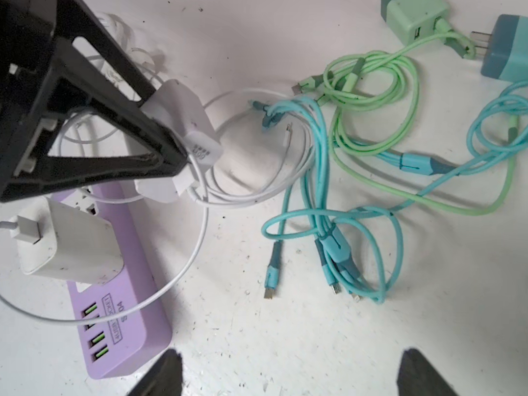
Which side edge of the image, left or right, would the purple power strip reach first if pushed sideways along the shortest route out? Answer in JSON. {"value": "left"}
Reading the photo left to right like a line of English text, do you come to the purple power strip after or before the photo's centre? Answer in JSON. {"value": "before"}
